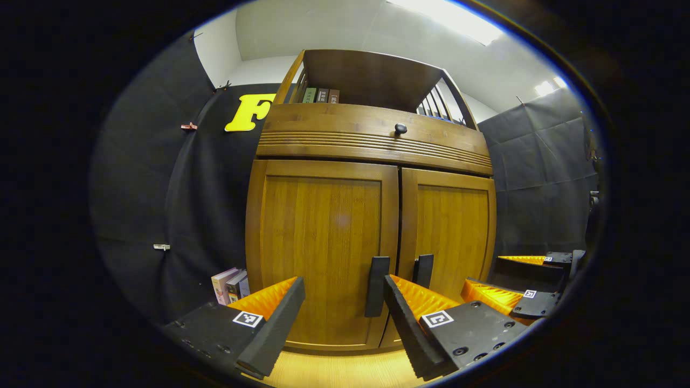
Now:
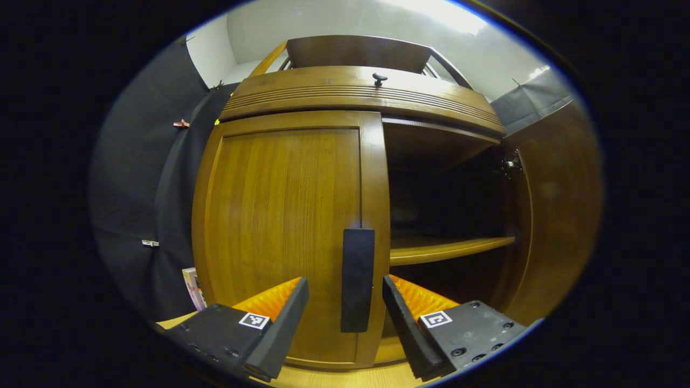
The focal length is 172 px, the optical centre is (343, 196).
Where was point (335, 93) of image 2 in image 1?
[363, 144]
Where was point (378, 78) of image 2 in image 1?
[399, 130]
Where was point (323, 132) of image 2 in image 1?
[355, 183]
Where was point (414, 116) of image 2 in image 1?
[424, 167]
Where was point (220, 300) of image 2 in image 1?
hidden
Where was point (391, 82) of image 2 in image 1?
[408, 132]
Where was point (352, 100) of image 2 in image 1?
[377, 153]
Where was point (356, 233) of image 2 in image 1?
[379, 259]
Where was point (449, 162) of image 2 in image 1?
hidden
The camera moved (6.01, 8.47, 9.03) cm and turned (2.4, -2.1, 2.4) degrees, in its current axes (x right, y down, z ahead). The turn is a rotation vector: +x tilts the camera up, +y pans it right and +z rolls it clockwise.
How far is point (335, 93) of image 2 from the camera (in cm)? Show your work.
Match in image 1: (363, 144)
Lens distortion: too large to triangulate
Depth ≈ 23.2 cm
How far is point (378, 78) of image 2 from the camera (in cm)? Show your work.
Match in image 1: (399, 130)
Lens distortion: too large to triangulate
Depth ≈ 22.3 cm
